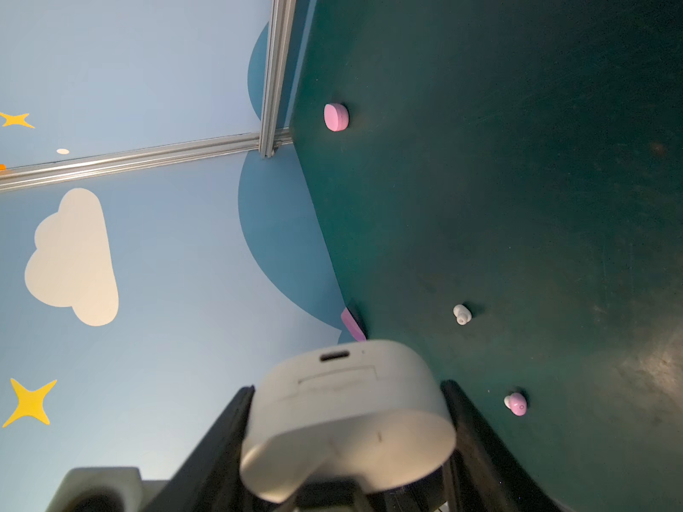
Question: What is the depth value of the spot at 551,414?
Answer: Approx. 29.6 centimetres.

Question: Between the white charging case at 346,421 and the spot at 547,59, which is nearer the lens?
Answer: The white charging case at 346,421.

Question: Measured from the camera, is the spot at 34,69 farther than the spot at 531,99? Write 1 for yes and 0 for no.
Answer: 1

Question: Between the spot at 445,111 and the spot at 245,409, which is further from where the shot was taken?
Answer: The spot at 445,111.

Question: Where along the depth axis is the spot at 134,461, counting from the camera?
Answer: Approx. 63.4 centimetres.

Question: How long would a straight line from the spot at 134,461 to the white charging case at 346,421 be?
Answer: Approx. 80.3 centimetres.

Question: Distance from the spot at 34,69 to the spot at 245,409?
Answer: Approx. 66.1 centimetres.

